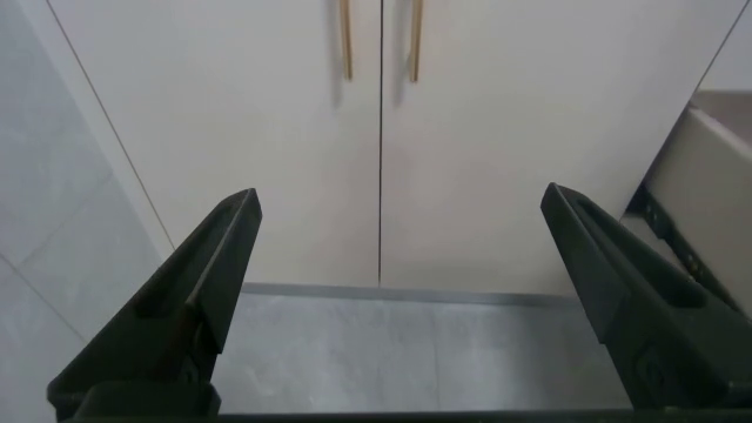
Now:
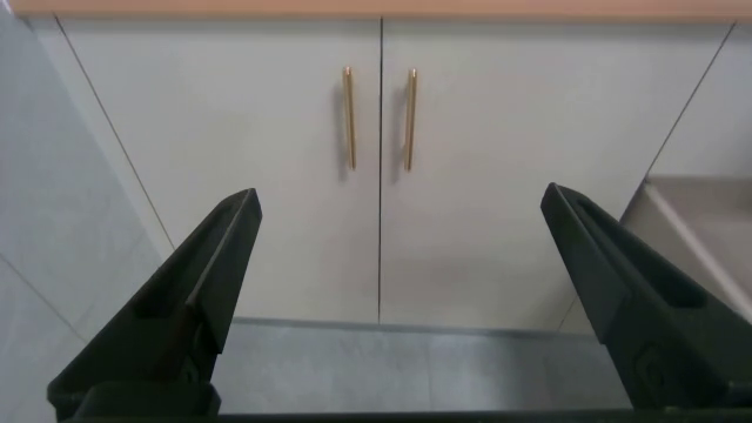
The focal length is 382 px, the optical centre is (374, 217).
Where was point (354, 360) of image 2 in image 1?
[352, 331]
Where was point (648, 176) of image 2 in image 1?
[695, 94]
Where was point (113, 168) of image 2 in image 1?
[71, 92]
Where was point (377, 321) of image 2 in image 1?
[378, 284]
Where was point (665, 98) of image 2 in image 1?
out of view
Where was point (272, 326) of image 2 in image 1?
[262, 296]
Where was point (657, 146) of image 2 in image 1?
[710, 52]
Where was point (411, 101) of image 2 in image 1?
out of view
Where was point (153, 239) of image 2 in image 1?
[123, 184]
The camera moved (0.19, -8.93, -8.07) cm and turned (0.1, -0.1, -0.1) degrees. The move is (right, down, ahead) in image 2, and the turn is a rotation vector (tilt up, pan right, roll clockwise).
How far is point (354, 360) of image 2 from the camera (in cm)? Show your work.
Same point in image 1: (352, 331)
Lens distortion: small
With the camera's turn undone = (352, 331) rotated by (-0.1, 0.1, 0.1) degrees = (352, 332)
Disparity in y = 332 − 360 = -28 px
Pixels from centre = 332 − 217 = 115 px
Depth = (focal length × move down − pixels from centre × move ahead) / disparity = (382 × (-8.93) − 115 × (-8.07)) / (-28) = (-3411.26 − (-928.05)) / (-28) = -2483.21 / (-28) = 88.7 cm
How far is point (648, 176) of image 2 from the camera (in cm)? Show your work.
Same point in image 1: (695, 94)
Lens distortion: too large to triangulate
Depth ≈ 53.3 cm
